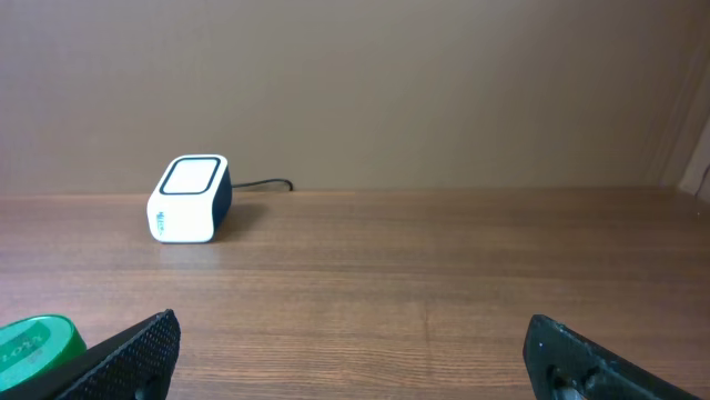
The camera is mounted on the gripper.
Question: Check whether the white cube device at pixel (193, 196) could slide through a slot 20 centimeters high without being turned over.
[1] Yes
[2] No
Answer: [1] Yes

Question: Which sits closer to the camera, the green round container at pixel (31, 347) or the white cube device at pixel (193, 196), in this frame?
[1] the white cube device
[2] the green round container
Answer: [2] the green round container

